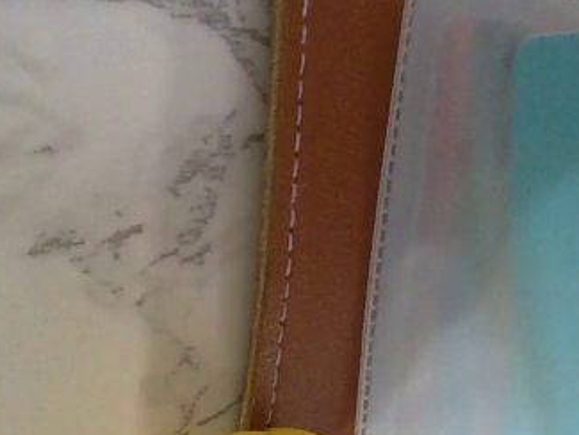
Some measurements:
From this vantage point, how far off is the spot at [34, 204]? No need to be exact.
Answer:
Approximately 72 millimetres.
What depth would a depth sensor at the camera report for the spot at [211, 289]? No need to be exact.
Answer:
Approximately 85 millimetres.
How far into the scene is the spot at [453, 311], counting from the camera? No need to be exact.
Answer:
Approximately 95 millimetres.
